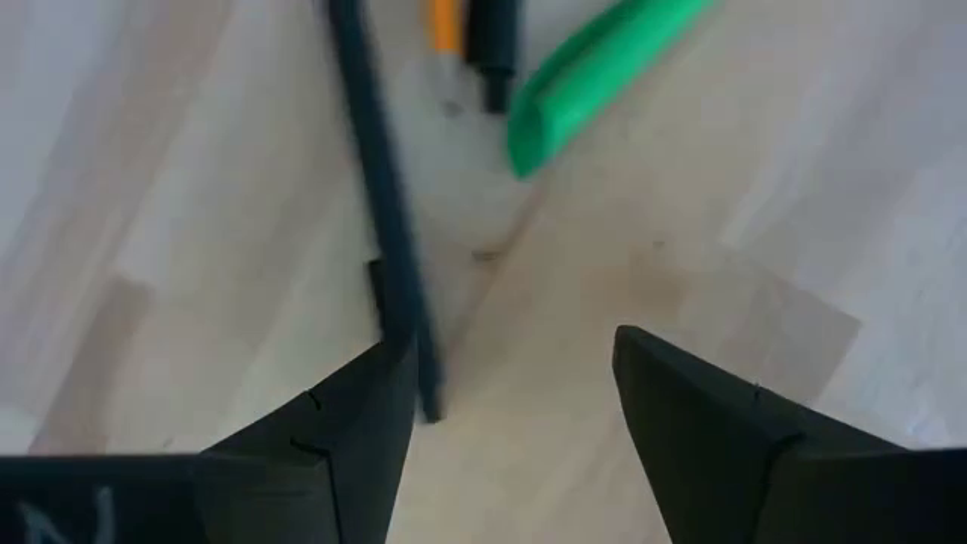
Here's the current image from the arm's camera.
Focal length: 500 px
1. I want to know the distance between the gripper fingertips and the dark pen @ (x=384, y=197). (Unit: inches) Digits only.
2.0
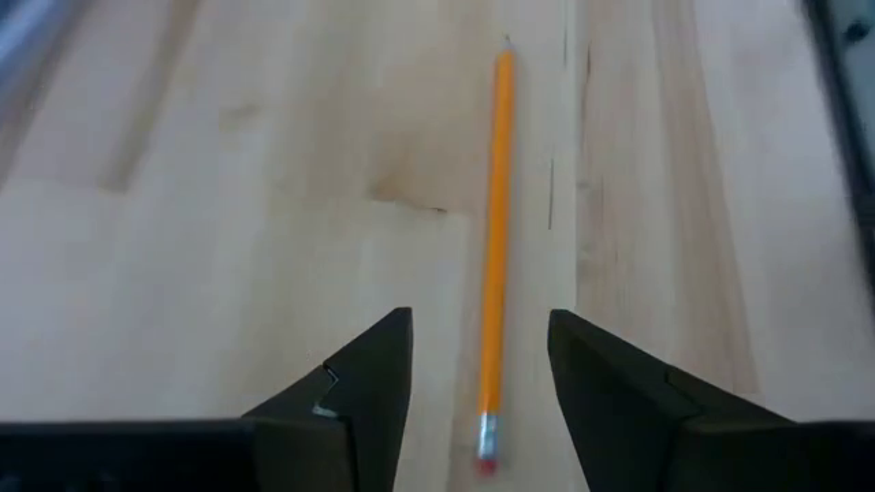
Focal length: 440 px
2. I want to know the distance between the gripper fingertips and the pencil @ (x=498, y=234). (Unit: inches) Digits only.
3.4
